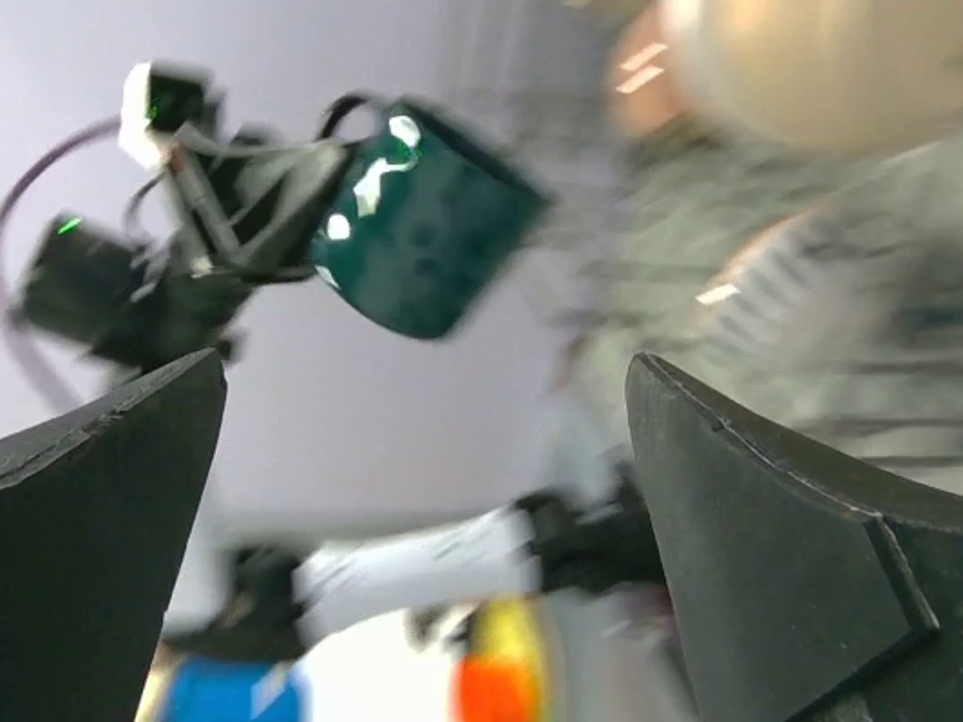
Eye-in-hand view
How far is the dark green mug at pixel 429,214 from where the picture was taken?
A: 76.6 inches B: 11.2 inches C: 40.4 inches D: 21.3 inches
B: 11.2 inches

